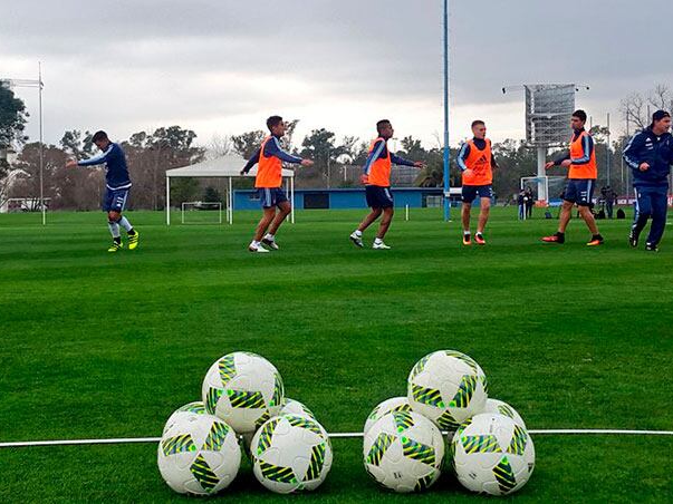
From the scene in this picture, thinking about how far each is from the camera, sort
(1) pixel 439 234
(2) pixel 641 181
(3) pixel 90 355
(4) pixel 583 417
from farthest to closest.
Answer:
(1) pixel 439 234, (2) pixel 641 181, (3) pixel 90 355, (4) pixel 583 417

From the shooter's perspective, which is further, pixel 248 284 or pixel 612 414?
pixel 248 284

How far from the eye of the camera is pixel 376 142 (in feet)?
62.0

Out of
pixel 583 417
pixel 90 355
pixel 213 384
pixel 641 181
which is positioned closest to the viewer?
pixel 213 384

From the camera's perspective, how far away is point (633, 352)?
761cm

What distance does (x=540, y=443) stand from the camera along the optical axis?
5043mm

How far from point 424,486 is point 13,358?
429 cm

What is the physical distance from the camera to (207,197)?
257ft

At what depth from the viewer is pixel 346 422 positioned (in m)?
5.54

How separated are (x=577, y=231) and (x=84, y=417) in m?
22.5

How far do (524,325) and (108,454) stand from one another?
497 centimetres

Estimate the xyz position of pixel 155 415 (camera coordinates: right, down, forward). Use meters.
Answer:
(-1.03, 0.93, 5.72)

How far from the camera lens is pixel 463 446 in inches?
171

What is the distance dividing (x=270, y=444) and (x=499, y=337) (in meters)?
4.28

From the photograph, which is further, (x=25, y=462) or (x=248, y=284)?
(x=248, y=284)

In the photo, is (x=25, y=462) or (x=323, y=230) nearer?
(x=25, y=462)

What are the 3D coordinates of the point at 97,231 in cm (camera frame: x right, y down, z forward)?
(-738, -64, 3102)

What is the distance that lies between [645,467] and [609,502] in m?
0.56

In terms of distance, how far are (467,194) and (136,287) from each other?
9.30m

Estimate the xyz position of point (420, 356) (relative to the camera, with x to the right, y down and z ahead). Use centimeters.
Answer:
(62, 78, 747)

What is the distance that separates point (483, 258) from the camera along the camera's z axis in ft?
53.6

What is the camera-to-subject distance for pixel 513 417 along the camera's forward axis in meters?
4.59

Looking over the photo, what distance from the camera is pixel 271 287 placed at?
12138 millimetres
